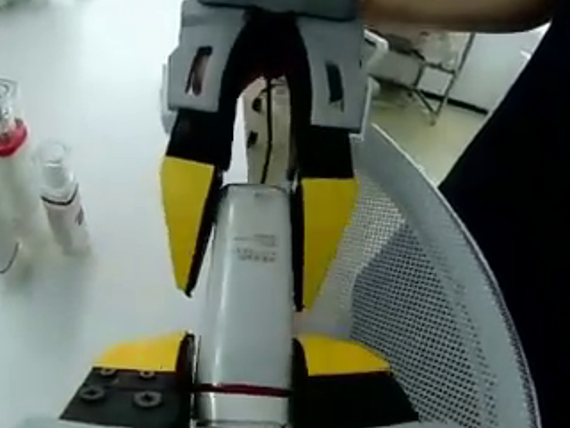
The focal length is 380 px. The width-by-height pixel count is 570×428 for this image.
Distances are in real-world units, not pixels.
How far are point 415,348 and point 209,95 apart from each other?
224 millimetres

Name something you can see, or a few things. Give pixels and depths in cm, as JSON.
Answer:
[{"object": "small spray bottle", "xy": [63, 202], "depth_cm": 26.4}, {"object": "white bottle", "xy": [241, 277], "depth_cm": 11.8}, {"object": "red-banded bottle", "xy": [0, 125], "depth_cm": 22.0}]

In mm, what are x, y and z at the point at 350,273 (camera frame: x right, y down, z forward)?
(57, 52, 323)

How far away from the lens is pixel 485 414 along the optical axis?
0.185 metres

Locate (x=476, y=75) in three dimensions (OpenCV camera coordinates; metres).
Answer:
(1.658, -1.084, 2.727)

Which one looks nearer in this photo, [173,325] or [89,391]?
[89,391]

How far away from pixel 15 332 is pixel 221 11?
30.1cm

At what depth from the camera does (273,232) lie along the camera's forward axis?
129mm

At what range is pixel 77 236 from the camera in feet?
0.989

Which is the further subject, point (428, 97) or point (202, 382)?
point (428, 97)

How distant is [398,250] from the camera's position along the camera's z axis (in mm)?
291

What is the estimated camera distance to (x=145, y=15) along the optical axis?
77.8cm

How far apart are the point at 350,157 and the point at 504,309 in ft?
0.529

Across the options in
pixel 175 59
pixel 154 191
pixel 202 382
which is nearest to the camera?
pixel 202 382

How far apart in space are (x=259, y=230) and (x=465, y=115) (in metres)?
3.265

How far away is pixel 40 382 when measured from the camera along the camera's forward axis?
0.235 m

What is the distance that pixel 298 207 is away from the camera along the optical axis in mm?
141

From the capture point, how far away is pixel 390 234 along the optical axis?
30.1 cm
